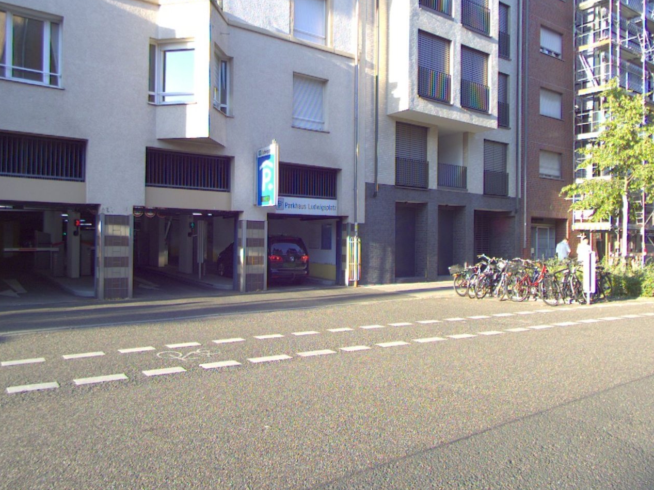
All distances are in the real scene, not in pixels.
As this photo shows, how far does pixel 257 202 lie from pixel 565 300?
8.46 meters

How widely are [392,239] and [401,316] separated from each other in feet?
30.5

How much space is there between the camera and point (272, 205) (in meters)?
15.4

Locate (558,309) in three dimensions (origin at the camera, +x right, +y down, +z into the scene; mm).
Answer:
(5054, 1355, 11647)

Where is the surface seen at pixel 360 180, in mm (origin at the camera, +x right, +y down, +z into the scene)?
(1119, -2117, 17350)

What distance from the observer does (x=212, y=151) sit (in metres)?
14.0

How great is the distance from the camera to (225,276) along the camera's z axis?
54.8ft

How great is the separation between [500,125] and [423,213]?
241 inches

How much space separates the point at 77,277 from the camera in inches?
592

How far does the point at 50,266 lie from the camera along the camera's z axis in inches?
629

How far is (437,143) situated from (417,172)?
3.26 meters

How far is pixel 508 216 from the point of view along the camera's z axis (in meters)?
23.1

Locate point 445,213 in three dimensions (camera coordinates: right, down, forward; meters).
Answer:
(4.81, -1.26, 21.22)

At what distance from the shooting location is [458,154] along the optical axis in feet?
69.1

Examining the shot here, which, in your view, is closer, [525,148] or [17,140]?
[17,140]

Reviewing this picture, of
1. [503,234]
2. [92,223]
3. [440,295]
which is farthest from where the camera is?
[503,234]

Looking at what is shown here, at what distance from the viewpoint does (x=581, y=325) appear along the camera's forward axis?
9414 millimetres

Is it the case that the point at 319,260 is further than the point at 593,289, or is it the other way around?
the point at 319,260

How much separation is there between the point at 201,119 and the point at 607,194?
1281 cm

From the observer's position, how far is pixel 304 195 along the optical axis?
16117mm

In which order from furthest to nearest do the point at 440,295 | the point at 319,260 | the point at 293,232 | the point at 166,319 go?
the point at 293,232, the point at 319,260, the point at 440,295, the point at 166,319

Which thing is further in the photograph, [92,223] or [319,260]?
[319,260]

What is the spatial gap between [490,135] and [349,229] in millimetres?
8689
